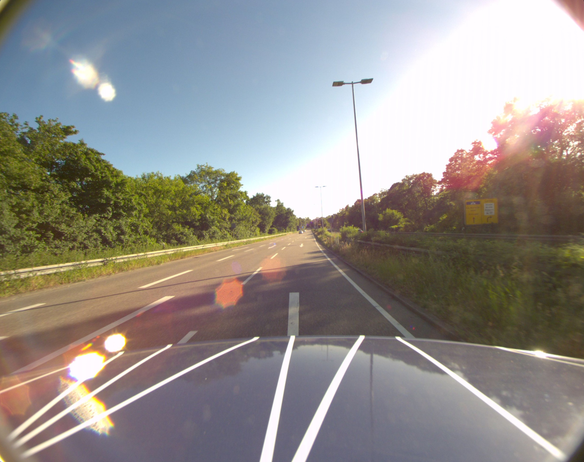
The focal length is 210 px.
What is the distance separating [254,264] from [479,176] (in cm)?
3473

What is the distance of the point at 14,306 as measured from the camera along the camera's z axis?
581 cm

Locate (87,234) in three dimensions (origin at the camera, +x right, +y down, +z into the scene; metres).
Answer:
(-13.32, 0.09, 13.32)

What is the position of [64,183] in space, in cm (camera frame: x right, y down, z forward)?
(-1333, -286, 1193)

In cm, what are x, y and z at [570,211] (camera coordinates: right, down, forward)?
(1762, -139, 1305)

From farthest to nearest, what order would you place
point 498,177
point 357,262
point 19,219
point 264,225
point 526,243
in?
point 264,225, point 498,177, point 526,243, point 19,219, point 357,262

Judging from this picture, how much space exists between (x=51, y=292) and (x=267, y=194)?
6396 cm

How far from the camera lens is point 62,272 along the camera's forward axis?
7842 mm

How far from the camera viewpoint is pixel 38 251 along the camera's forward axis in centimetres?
954

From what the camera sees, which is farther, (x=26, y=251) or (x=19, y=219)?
(x=19, y=219)

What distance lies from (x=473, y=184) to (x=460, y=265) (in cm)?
3968

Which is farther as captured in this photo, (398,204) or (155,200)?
(398,204)

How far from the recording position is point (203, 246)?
18.8 meters

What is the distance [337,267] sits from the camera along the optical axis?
895cm

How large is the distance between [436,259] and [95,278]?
12656 mm

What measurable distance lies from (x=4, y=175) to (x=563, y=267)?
16.0 metres

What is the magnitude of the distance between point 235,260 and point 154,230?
13324 millimetres

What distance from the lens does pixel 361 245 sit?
1232 cm

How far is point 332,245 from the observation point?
15540 millimetres

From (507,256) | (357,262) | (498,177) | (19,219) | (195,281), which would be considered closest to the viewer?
(507,256)

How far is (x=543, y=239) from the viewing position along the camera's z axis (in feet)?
39.8

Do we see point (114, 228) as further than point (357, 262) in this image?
Yes

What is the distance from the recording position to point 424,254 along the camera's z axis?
6260 millimetres
